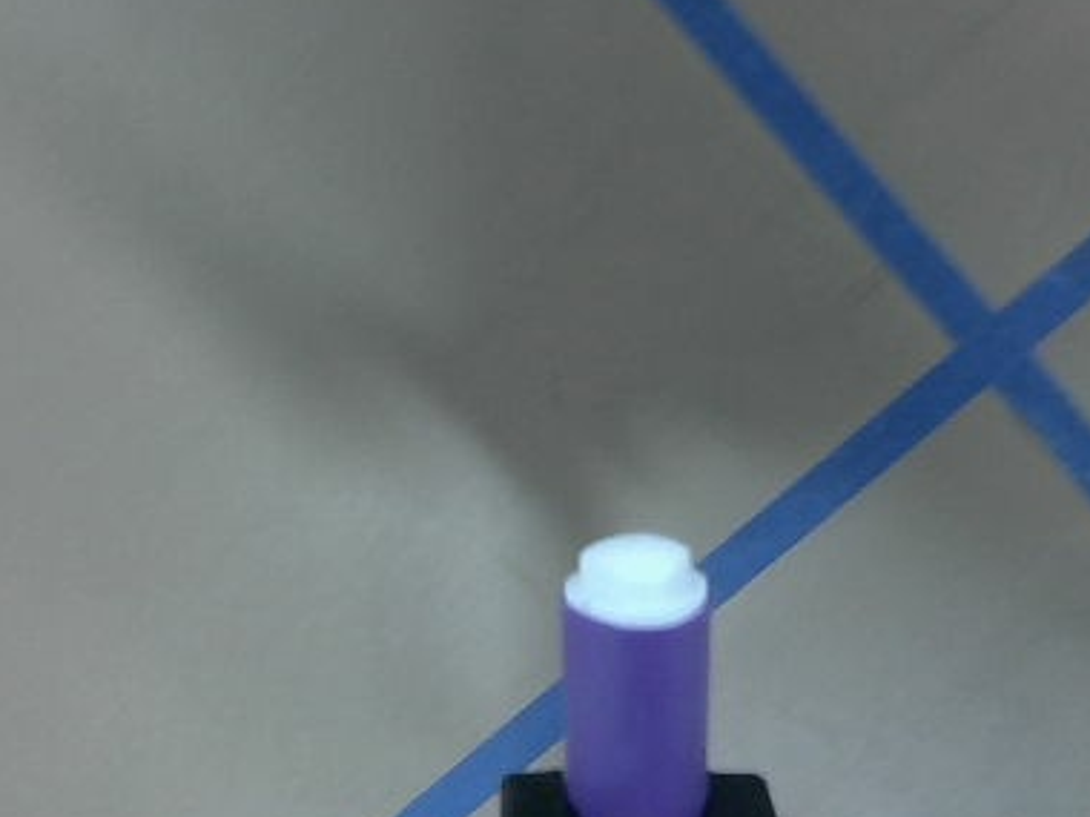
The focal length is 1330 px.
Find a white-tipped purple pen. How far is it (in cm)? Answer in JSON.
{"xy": [632, 617], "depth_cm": 14.5}
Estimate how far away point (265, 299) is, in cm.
26.6
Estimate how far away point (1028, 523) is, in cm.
26.6
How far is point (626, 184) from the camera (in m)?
0.260
